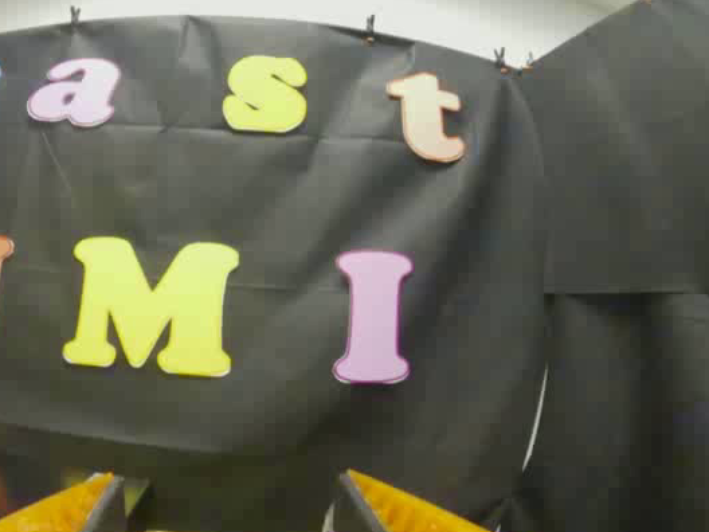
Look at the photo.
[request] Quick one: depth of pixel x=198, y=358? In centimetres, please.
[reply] 80.7 centimetres
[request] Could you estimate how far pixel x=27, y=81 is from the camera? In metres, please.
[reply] 0.789 metres
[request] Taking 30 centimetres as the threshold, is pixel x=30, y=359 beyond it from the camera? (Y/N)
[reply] Y
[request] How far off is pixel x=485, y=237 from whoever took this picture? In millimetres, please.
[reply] 1028 millimetres
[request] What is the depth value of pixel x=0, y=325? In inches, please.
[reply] 26.9 inches
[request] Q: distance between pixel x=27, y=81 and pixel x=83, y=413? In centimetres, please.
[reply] 98.1 centimetres
